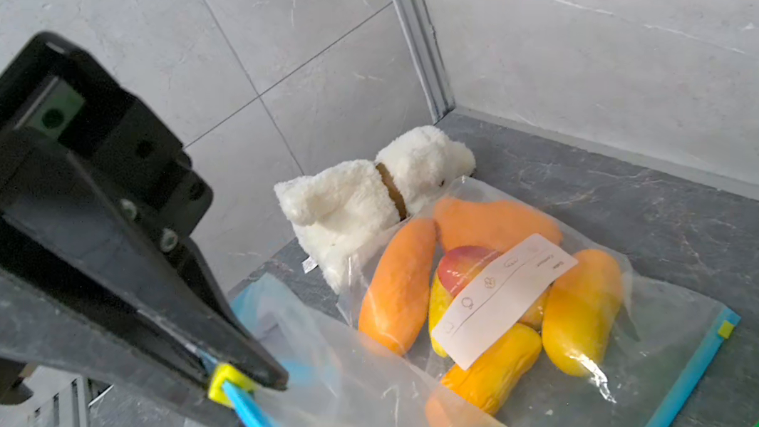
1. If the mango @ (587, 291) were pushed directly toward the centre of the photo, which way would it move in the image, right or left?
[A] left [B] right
A
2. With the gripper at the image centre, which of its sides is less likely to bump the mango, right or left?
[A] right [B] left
B
